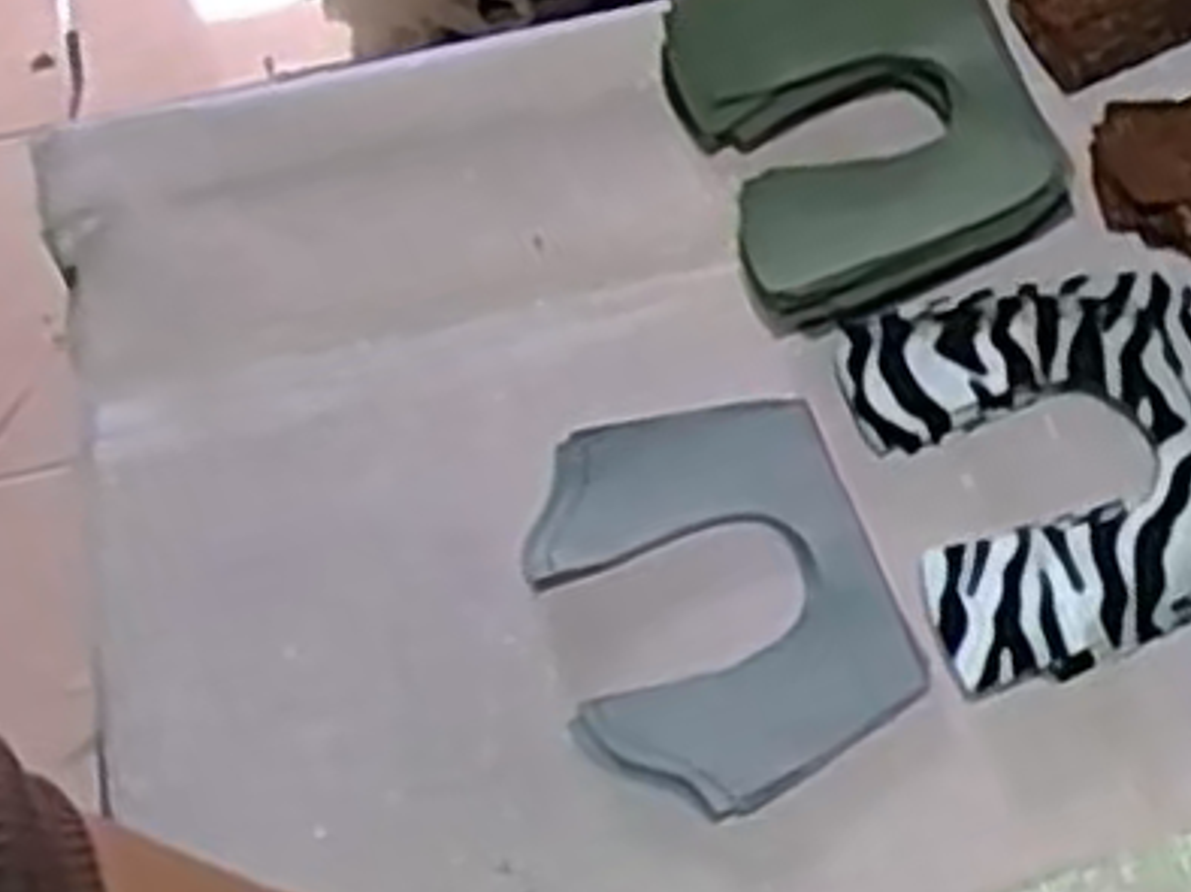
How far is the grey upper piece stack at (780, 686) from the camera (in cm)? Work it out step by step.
Endpoints: (585, 429), (757, 809)
Actual size ≈ 14.7 cm
Size in the image = √((757 - 585)² + (809 - 429)²) = 417 px
Focal length ≈ 1900 px
Depth = focal length · actual size / size in the image = 1900 · 14.7 / 417 = 67.0 cm
